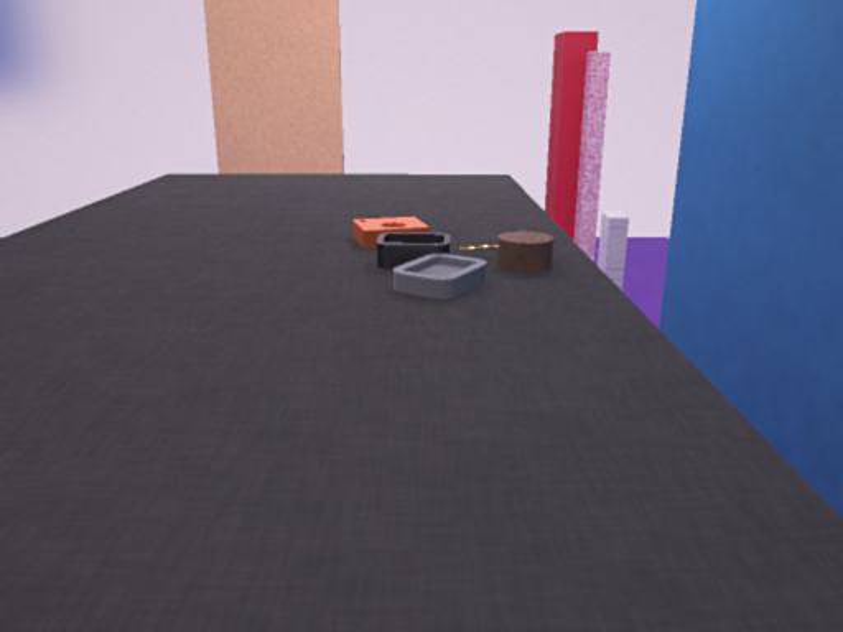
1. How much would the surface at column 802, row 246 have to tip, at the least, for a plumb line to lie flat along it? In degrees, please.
0°
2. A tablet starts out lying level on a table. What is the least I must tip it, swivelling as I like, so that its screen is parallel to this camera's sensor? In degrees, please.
72°
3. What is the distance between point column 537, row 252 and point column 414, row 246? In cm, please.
11.7 centimeters
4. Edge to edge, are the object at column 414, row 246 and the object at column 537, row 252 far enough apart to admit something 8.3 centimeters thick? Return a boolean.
false
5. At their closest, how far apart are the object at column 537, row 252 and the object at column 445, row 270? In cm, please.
3.7 centimeters
